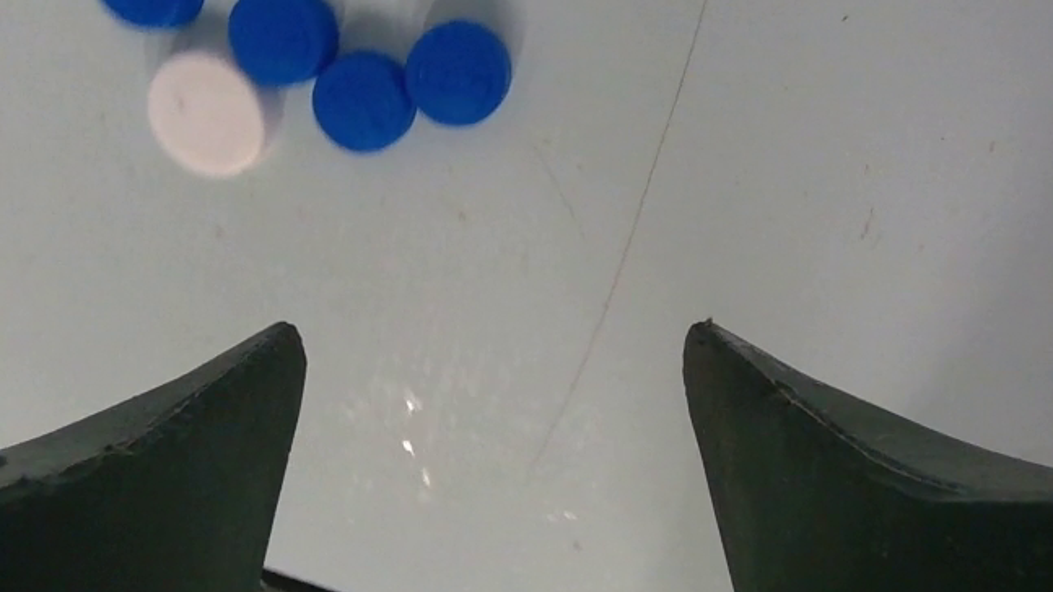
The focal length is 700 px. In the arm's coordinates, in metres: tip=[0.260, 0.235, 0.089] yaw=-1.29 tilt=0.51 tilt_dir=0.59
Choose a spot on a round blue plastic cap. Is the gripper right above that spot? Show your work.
Round blue plastic cap: pixel (360, 103)
Where the gripper would land: (536, 209)
Gap right in the picture ≈ -0.051 m
Gap up in the picture ≈ 0.036 m
Picture right, in the arm's axes = (cos(yaw), sin(yaw)) = (cos(-1.29), sin(-1.29)) = (0.277, -0.961)
Picture up, in the arm's axes = (-sin(yaw), cos(yaw)) = (0.961, 0.277)
Move = gap right * picture right + gap up * picture up = -0.051 * (0.277, -0.961) + 0.036 * (0.961, 0.277) = (0.020, 0.059) m
Goal = tip + move = (0.260, 0.235) + (0.020, 0.059) = (0.280, 0.294) m
Length of the move = sqrt(0.020^2 + 0.059^2) = 0.062 m
Lined up (within 0.02 m)? 0.062 >= 0.02, so no
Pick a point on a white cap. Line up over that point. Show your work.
White cap: pixel (207, 122)
Where the gripper would land: (536, 209)
Gap right in the picture ≈ -0.102 m
Gap up in the picture ≈ 0.029 m
Picture right, in the arm's axes = (cos(yaw), sin(yaw)) = (cos(-1.29), sin(-1.29)) = (0.277, -0.961)
Picture up, in the arm's axes = (-sin(yaw), cos(yaw)) = (0.961, 0.277)
Move = gap right * picture right + gap up * picture up = -0.102 * (0.277, -0.961) + 0.029 * (0.961, 0.277) = (0.000, 0.106) m
Goal = tip + move = (0.260, 0.235) + (0.000, 0.106) = (0.260, 0.341) m
Length of the move = sqrt(0.000^2 + 0.106^2) = 0.106 m
Already lined up (within 0.02 m)? 0.106 >= 0.02, so no
